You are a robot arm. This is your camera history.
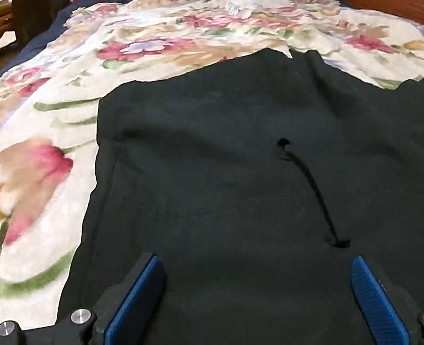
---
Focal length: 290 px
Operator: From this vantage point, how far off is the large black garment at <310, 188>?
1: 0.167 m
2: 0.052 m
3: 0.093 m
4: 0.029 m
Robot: 1
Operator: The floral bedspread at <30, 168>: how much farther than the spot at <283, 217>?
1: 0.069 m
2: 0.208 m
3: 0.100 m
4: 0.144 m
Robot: 3
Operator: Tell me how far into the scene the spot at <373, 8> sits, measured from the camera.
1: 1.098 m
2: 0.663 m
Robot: 1
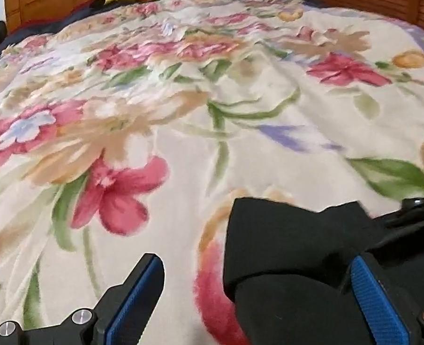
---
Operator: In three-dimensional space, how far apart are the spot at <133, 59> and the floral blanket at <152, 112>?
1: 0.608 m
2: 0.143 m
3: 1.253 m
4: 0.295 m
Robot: 4
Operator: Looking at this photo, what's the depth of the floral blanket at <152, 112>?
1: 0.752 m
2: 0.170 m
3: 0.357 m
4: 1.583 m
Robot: 3
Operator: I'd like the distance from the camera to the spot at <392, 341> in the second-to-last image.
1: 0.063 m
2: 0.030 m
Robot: 1
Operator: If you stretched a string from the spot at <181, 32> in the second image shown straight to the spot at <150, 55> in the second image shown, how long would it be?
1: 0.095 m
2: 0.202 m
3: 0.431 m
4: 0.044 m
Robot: 2
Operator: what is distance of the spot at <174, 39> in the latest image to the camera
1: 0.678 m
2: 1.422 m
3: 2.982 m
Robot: 1
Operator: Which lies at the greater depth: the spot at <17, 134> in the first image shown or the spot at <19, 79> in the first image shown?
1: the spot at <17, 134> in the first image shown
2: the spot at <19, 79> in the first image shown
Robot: 2
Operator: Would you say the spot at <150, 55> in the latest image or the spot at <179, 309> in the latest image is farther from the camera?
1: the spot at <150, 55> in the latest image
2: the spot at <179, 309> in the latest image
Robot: 1
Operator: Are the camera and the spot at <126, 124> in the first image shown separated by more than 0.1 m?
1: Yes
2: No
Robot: 1
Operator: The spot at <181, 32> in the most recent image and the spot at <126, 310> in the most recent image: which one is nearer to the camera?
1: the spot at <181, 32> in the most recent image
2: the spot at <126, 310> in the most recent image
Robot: 2
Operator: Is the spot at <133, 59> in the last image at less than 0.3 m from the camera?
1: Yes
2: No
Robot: 2
